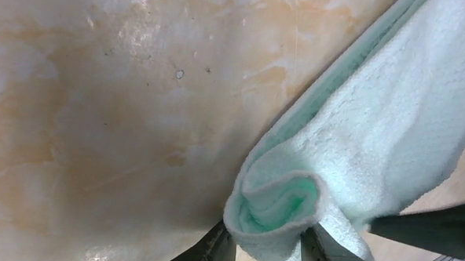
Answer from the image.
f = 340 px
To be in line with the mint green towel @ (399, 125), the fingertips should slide 68 mm right.
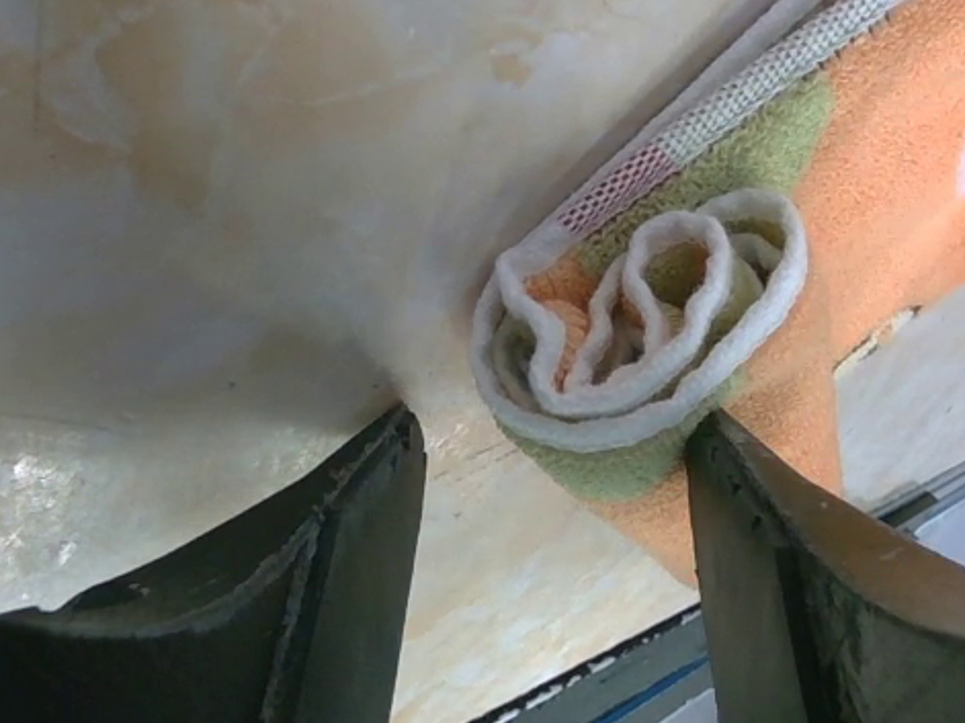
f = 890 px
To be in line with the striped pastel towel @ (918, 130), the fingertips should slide 67 mm right.
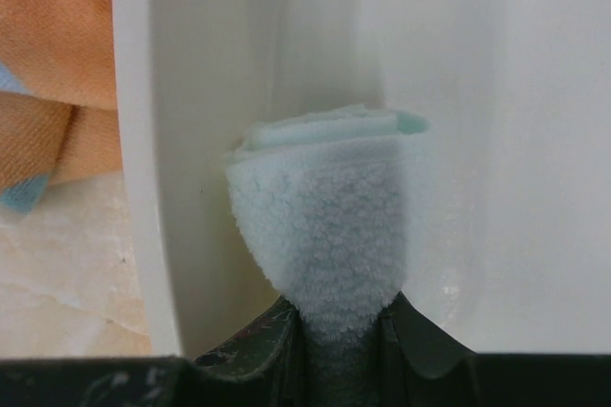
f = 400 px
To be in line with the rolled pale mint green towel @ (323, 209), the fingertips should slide 5 mm left.
